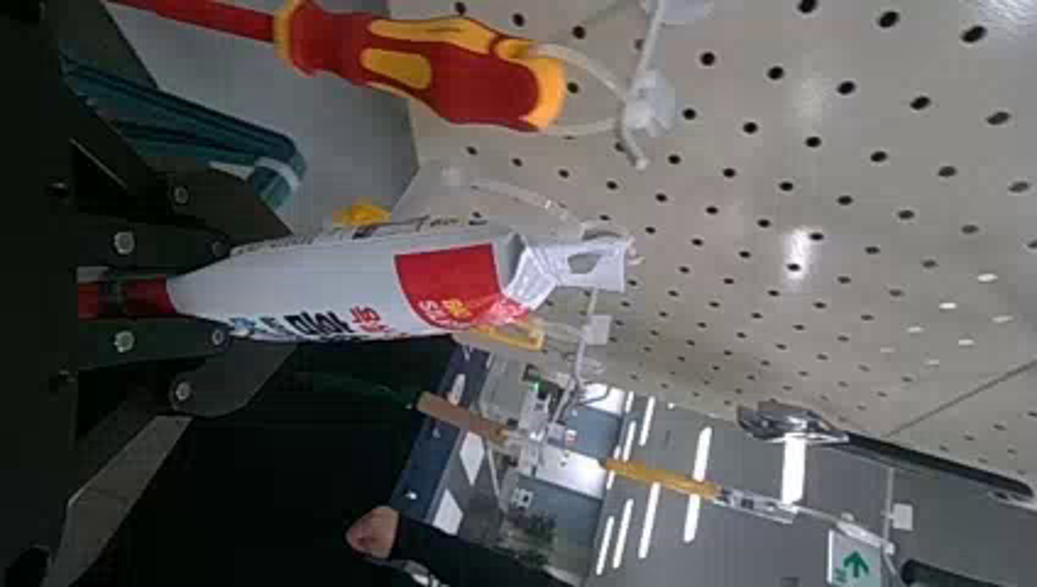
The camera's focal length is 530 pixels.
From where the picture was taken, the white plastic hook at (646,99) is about 17 cm away.
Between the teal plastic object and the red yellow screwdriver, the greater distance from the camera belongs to the teal plastic object.
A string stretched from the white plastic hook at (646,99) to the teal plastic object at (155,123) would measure 22 cm.
